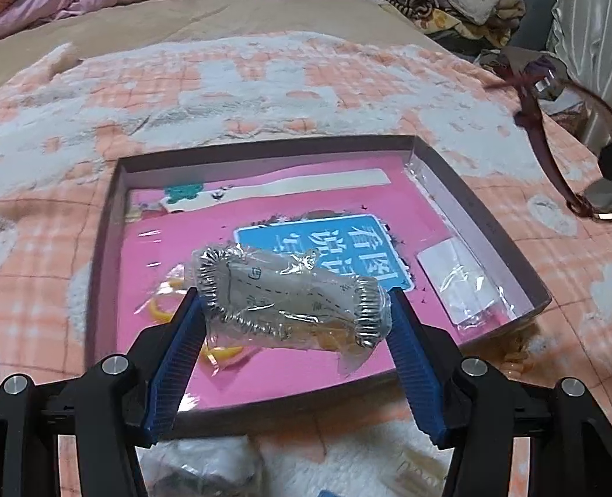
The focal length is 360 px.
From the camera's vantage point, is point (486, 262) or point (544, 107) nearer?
point (486, 262)

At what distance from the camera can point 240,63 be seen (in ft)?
1.806

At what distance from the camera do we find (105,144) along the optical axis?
1.143 feet

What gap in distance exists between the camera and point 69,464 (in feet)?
0.489

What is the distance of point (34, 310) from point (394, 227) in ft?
1.003

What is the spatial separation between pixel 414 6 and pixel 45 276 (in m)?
1.663

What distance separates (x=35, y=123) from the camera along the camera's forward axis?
37.4cm

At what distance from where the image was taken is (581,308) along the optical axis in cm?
25.9

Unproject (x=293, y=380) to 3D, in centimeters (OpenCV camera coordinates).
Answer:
(-0.7, 8.1, 21.0)

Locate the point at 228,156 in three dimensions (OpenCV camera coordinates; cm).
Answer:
(-7.1, -8.5, 31.8)

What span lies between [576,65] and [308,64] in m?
1.637

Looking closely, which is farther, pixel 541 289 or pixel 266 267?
pixel 541 289

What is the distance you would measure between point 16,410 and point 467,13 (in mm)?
1865

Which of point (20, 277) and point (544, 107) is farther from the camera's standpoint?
point (544, 107)

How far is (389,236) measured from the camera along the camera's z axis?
0.988ft

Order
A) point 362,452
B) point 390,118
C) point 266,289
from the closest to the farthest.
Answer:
point 266,289 < point 362,452 < point 390,118

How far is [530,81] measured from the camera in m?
0.109

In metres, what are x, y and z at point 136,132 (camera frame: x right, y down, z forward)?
(-0.198, -0.133, 0.371)

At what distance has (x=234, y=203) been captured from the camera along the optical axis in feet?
1.014

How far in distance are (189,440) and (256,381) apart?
5.7cm

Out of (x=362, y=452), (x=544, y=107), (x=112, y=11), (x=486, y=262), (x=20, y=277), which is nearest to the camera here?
(x=362, y=452)

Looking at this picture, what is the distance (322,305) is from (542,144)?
107 millimetres

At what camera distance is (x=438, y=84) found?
583 millimetres
